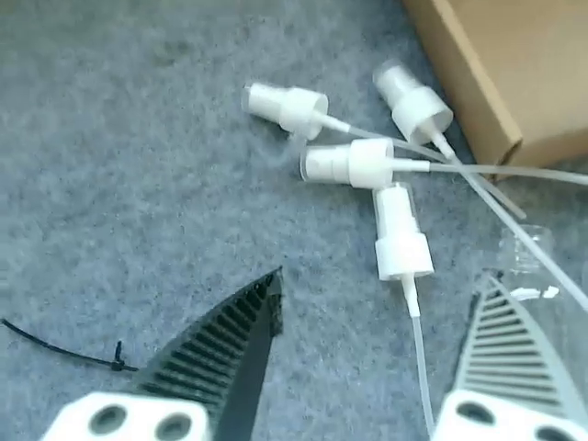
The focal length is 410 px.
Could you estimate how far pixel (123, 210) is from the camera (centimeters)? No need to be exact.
around 23 cm
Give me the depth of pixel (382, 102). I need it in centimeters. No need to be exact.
around 21 cm
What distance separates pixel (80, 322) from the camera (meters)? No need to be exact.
around 0.22 m
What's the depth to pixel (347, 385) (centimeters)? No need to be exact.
around 18 cm
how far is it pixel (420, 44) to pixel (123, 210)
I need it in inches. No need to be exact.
around 7 in
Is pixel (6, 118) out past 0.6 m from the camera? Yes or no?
no
